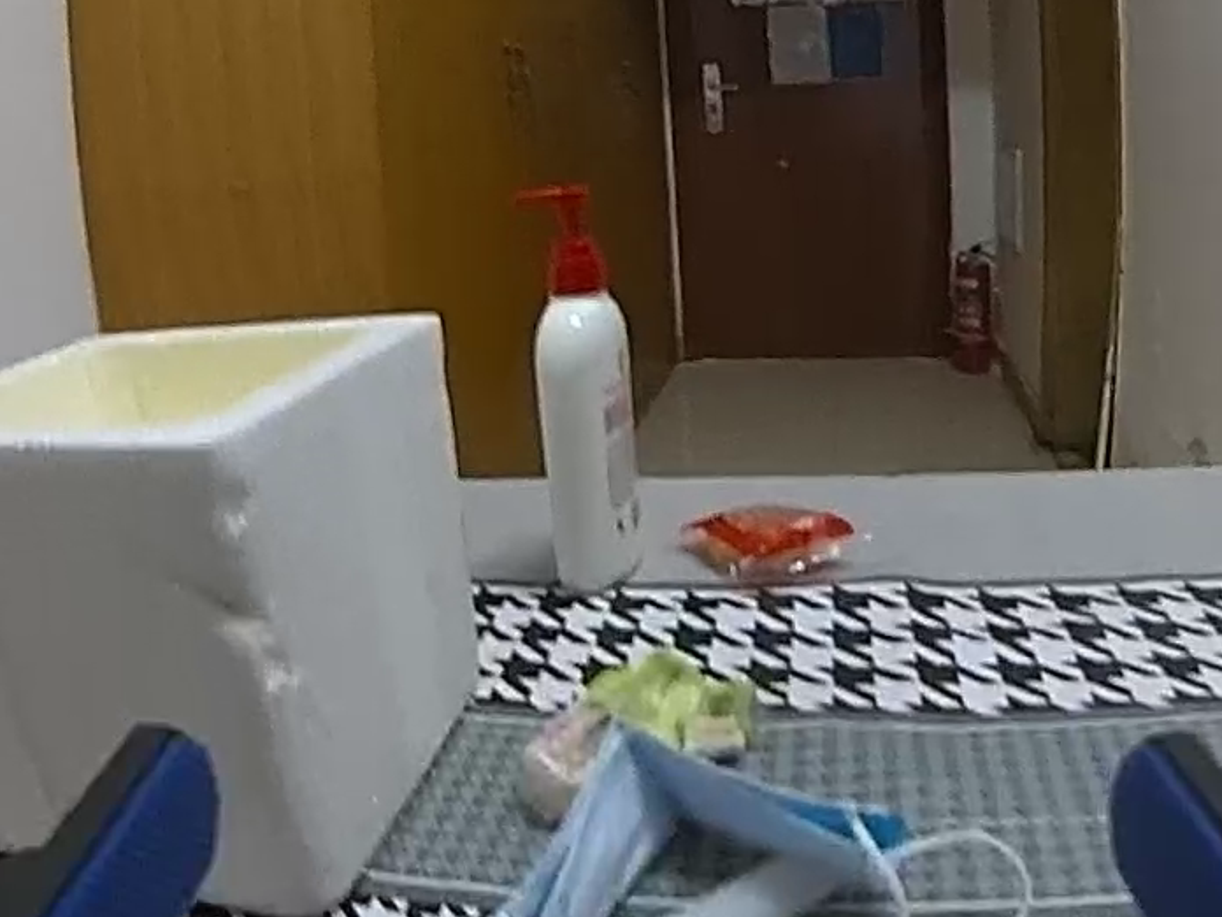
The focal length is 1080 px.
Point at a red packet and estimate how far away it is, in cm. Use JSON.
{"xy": [771, 541], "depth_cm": 52.4}
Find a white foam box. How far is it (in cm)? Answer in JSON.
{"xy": [171, 603], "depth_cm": 27.1}
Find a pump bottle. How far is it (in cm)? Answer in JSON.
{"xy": [587, 441], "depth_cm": 51.3}
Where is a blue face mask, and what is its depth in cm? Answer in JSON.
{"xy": [594, 859], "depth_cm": 29.6}
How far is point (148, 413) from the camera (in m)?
0.427
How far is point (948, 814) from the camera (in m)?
0.341
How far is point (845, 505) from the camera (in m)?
0.615
